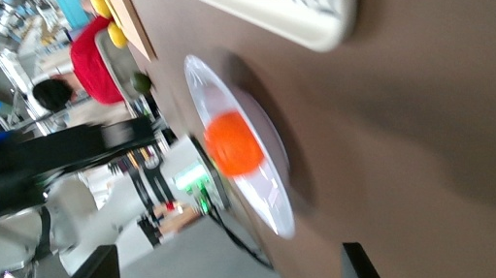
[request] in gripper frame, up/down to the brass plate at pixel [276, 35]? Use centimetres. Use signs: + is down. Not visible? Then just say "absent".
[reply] absent
[request] Determine the axial distance between the fingertips and the plate at pixel [268, 199]. Use centimetres. Not visible? Then just say "absent".
[reply] 27.2
[request] What advance is still needed to bring the fingertips level with the orange? Use centimetres. Not visible? Then just say "absent".
[reply] 21.2
